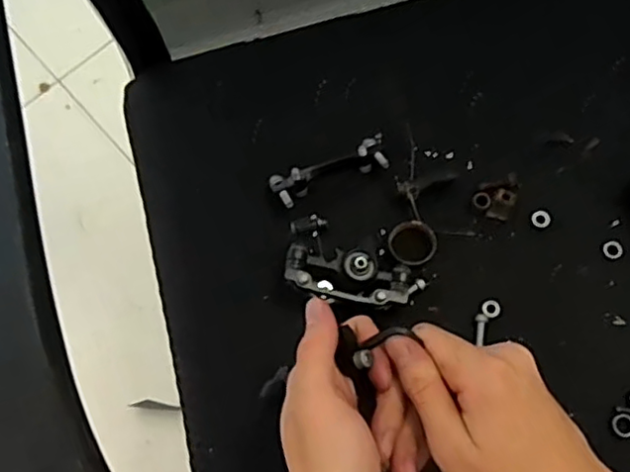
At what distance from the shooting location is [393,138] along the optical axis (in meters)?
0.48

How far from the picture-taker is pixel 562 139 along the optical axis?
463mm

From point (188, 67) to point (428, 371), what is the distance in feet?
1.08

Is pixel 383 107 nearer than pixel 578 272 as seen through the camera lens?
No

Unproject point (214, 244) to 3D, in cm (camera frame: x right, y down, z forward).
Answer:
(-7.1, 0.6, 45.9)

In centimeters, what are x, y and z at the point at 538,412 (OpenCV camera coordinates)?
(10.7, 8.4, 30.1)

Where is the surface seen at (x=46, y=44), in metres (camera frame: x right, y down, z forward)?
(-0.430, -0.308, 1.053)

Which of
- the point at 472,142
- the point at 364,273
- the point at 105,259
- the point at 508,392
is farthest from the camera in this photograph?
the point at 105,259

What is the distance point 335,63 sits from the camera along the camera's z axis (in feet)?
1.64

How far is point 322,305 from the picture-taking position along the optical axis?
33.3 centimetres

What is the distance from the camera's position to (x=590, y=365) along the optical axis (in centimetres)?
40.5

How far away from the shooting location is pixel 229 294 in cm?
44.3

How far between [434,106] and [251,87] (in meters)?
0.14

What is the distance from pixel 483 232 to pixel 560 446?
180 millimetres

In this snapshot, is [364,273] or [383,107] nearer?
[364,273]

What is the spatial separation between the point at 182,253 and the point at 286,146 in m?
0.11

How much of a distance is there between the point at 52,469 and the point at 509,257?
315 mm

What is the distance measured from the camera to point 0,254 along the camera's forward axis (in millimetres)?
245

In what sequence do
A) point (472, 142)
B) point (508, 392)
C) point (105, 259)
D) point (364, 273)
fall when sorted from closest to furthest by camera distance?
point (508, 392) < point (364, 273) < point (472, 142) < point (105, 259)

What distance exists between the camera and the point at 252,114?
490 millimetres

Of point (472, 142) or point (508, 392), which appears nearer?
point (508, 392)

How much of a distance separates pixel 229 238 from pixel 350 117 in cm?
13.1

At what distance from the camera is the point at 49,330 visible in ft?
0.81
